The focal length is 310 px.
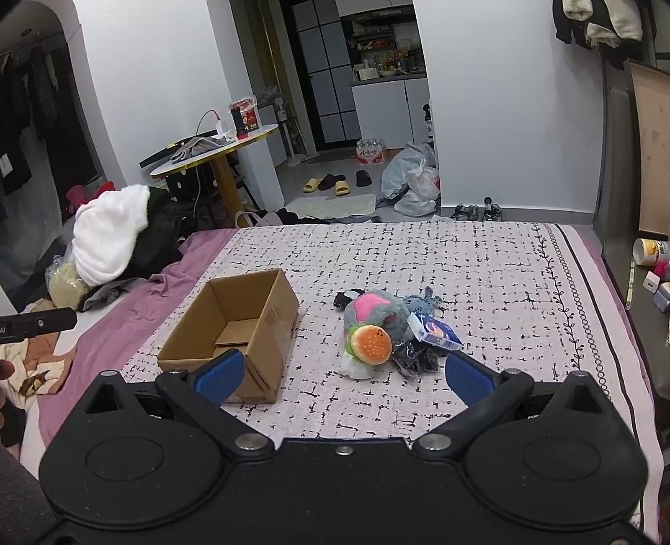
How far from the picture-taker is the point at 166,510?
0.033 metres

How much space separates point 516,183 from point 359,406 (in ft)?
4.918

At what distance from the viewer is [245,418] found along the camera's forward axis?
1.255ft

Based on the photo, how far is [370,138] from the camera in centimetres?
264.4

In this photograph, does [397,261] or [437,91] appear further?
[437,91]

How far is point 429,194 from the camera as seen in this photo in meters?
1.642

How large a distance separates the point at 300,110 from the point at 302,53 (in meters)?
0.679

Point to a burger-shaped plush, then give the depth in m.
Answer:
(370, 344), 0.382 m

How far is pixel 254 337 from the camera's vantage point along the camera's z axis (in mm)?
366

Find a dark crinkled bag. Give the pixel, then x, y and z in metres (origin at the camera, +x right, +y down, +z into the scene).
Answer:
[415,356], at (0.092, 0.104, 0.391)

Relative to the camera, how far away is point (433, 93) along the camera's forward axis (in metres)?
1.282

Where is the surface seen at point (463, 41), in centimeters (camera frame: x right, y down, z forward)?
(55.0, -108.0, 105.8)

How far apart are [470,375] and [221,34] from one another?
84.46 inches

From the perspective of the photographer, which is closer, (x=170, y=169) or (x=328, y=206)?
(x=170, y=169)

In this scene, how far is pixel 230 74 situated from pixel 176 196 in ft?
2.710

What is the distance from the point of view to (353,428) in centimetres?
34.6

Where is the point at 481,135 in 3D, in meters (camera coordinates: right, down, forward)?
(0.676, -0.698, 1.325)

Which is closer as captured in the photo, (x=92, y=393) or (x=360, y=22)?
(x=92, y=393)

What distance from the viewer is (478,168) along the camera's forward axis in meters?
1.438
